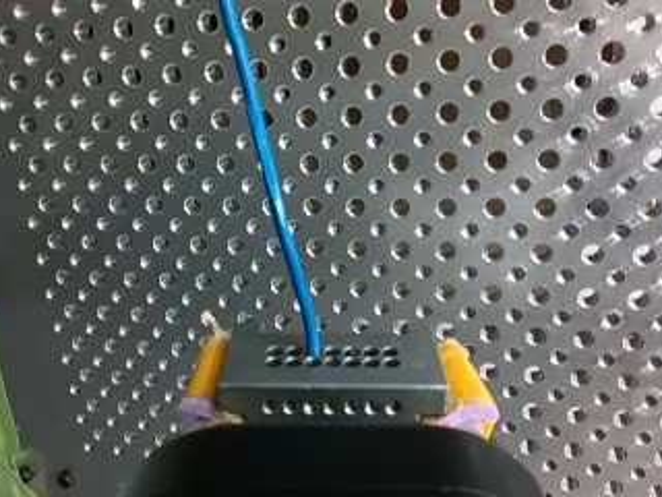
Input: Calculate the distance from the spot at (408, 75) to the spot at (381, 177). In cm, please.
Output: Roughly 4.4 cm
Input: Distance of the spot at (96, 195) from the lens, in cm?
Output: Roughly 30.8 cm
Input: Estimate the distance from the camera to the spot at (495, 52). In cm, please.
Output: Roughly 24.7 cm
Input: Which lies at the greater depth: the spot at (408, 75) or the spot at (329, 315)?
Output: The spot at (329, 315)
Input: How far from the camera would you say the spot at (309, 88) is, in cm?
Output: Roughly 26.7 cm
Input: the depth at the spot at (522, 241), in cm?
Output: Roughly 26.8 cm
Input: Estimate the distance from the camera to the spot at (381, 177). In cm, please.
Output: Roughly 27.3 cm
Input: Next, the distance between the spot at (522, 241) and the spot at (96, 195). In cm, please.
Output: Roughly 20.3 cm
